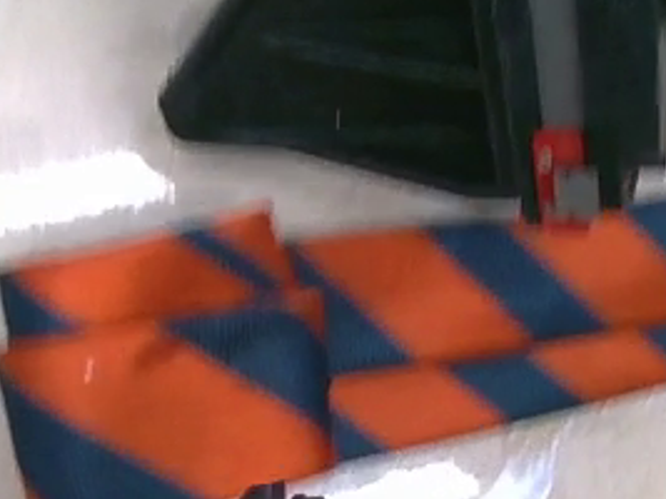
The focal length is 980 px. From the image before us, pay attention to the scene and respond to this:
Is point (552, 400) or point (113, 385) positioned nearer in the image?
point (113, 385)

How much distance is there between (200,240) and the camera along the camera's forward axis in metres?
0.210

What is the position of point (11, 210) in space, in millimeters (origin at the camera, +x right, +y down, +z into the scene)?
(-71, -8, 216)

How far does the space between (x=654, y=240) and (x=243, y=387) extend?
13.0 centimetres

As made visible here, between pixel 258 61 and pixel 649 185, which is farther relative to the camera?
pixel 649 185

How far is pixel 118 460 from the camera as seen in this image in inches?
7.10

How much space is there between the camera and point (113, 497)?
0.591 ft

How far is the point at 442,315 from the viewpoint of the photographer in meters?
0.238

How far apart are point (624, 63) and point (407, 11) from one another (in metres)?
0.046

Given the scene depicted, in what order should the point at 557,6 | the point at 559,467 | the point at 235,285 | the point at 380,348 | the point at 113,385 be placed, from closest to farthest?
1. the point at 557,6
2. the point at 113,385
3. the point at 235,285
4. the point at 380,348
5. the point at 559,467

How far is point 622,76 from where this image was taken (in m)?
0.135

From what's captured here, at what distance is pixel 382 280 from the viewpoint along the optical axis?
0.773 feet

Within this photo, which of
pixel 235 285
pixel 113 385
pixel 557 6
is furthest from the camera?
pixel 235 285

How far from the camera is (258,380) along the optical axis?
0.190m

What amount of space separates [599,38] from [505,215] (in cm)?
12.4

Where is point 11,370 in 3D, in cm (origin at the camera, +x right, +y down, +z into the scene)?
(-6.1, 2.3, 18.3)

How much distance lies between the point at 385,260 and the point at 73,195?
74mm

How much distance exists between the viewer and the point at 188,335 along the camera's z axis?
7.32 inches

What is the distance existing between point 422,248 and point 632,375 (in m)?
0.070

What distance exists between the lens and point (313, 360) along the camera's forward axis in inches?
7.82

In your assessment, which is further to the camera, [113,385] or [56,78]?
[56,78]

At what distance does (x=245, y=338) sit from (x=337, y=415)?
0.167 ft

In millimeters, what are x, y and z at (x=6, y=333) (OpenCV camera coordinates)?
(-72, 19, 213)
